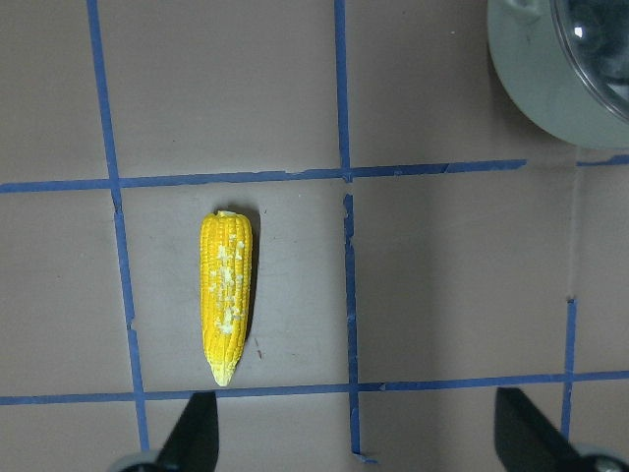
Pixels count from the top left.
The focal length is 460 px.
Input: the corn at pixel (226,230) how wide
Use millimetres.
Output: 47 millimetres or so.
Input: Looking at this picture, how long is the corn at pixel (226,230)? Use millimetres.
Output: I'd guess 184 millimetres.
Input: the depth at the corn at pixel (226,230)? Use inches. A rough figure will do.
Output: Around 17 inches.
